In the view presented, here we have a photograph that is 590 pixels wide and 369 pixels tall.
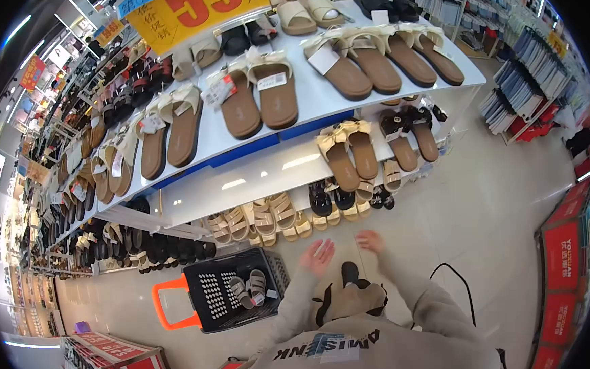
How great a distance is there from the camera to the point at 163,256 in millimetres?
980

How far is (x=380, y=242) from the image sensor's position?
0.557m

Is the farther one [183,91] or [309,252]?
[309,252]

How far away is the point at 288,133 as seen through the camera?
0.723m

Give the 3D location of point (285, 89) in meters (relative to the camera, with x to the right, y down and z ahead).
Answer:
(-0.018, -0.187, 0.380)

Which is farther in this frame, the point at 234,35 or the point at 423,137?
the point at 423,137

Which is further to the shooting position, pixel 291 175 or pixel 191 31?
pixel 291 175

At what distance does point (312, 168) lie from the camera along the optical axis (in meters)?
0.766

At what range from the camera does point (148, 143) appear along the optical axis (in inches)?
16.57

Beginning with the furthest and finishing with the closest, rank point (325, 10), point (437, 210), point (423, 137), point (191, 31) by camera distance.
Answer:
point (437, 210) → point (423, 137) → point (325, 10) → point (191, 31)

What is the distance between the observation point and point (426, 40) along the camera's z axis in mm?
379

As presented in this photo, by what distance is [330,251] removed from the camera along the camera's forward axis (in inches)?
22.23

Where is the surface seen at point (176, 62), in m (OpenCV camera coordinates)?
(-0.353, -0.373, 0.476)

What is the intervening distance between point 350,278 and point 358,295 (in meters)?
0.880

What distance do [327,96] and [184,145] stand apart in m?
0.304

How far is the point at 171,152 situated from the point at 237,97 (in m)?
0.180

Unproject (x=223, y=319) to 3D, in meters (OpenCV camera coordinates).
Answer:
(-0.414, 0.772, 0.966)

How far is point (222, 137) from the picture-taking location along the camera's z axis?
404mm

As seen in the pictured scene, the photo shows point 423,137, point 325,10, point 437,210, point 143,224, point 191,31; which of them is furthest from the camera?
point 437,210

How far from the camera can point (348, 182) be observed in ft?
2.118

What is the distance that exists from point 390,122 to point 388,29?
0.340 m

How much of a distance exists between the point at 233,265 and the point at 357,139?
1223mm

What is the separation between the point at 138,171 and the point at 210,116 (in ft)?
0.813
